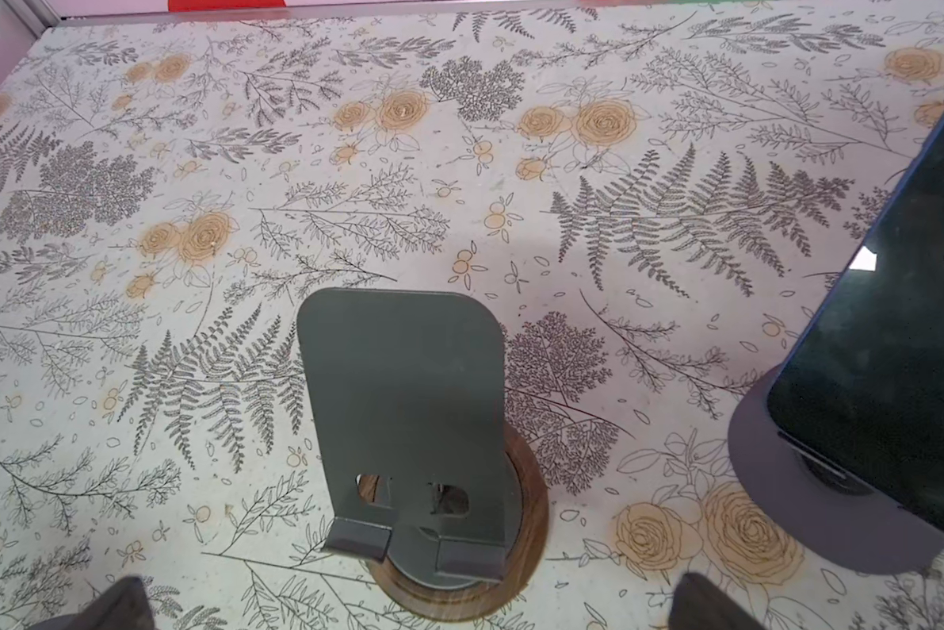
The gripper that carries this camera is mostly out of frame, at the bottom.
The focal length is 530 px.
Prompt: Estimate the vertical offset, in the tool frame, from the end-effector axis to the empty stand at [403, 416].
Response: Down: 2.5 cm

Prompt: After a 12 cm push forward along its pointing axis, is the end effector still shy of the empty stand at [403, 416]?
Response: No

